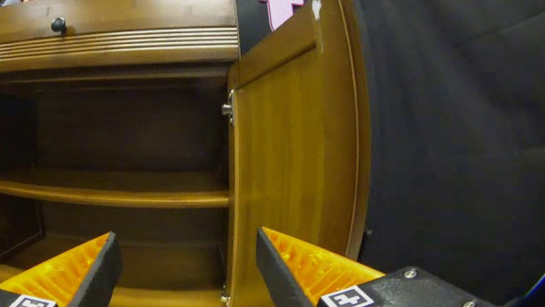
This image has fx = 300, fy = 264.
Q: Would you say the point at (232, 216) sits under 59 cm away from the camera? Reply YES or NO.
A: YES
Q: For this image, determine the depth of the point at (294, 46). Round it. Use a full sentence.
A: The depth of the point at (294, 46) is 22 cm.
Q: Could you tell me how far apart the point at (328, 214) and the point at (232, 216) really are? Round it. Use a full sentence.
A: The real-world distance between the point at (328, 214) and the point at (232, 216) is approximately 29 cm.
